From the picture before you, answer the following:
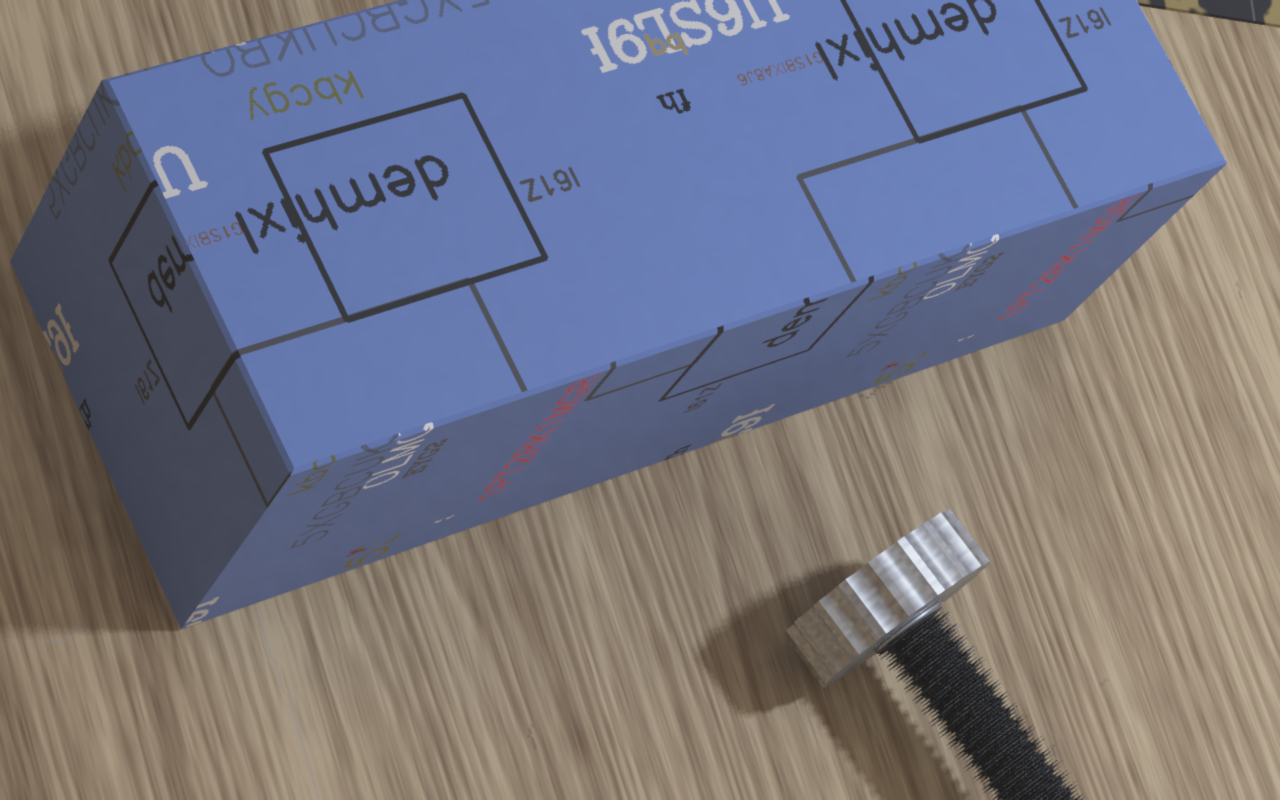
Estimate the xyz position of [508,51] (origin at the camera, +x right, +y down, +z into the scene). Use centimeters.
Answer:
(-2.3, -6.0, 67.8)

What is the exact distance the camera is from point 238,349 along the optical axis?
634mm

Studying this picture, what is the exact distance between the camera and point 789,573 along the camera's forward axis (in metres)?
0.74

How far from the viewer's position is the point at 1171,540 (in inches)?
30.38

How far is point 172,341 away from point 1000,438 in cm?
18.8

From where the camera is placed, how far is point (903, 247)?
27.21 inches

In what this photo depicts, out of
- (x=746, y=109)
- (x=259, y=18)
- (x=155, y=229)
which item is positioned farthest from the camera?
(x=259, y=18)

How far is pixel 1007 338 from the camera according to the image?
0.78m

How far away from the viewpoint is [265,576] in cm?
67.9

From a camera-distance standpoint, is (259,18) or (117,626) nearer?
(117,626)

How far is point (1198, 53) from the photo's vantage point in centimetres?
82.7

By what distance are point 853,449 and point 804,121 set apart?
0.08m

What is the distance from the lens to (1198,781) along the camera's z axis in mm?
750

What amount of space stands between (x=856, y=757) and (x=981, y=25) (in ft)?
0.45

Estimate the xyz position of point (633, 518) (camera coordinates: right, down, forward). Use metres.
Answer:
(-0.001, 0.022, 0.729)

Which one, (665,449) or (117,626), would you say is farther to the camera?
(665,449)

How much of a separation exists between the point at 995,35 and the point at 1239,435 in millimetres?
116
